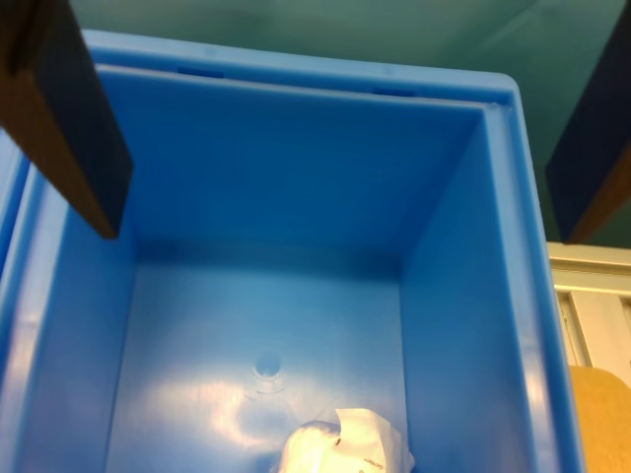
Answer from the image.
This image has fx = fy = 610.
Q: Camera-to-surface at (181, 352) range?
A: 27.9 cm
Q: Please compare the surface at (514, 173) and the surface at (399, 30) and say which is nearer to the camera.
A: The surface at (514, 173)
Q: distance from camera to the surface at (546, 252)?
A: 18.6 cm
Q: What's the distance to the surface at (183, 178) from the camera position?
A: 25.2 cm
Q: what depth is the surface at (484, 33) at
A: 39.7 cm
